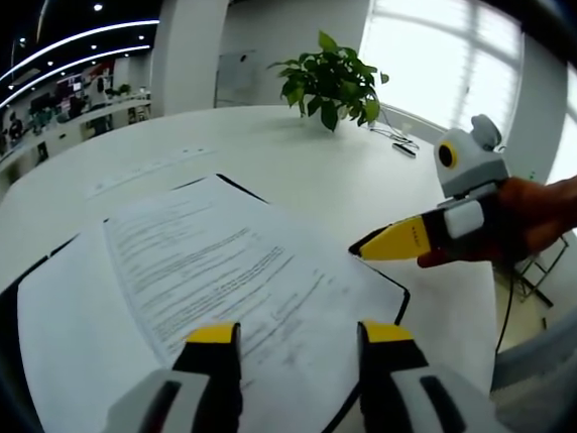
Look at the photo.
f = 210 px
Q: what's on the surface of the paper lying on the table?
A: it has lines of small dark printed text on it.
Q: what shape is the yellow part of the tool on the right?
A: it's wedge-shaped, narrowing to a point at the end.
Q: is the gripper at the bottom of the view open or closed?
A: it's open
Q: Work out whether the spot at [198, 320] or the spot at [459, 309] is the more distant one.
A: the spot at [459, 309]
Q: Measured from the camera, is the spot at [432, 287] farther than the spot at [309, 105]?
A: no
Q: For the spot at [447, 266] and the spot at [241, 183], whose distance to the camera is larger?
A: the spot at [241, 183]
Q: Is the printed page at [226, 267] in excess of 100 millimetres from the lens?
A: yes
